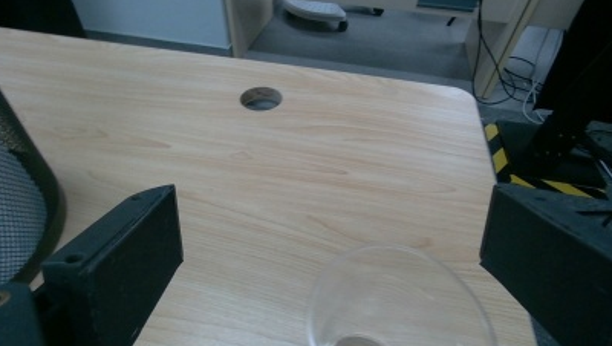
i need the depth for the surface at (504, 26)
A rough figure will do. 131 centimeters
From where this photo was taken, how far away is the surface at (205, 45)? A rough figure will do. 165 centimeters
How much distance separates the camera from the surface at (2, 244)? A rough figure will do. 21 centimeters
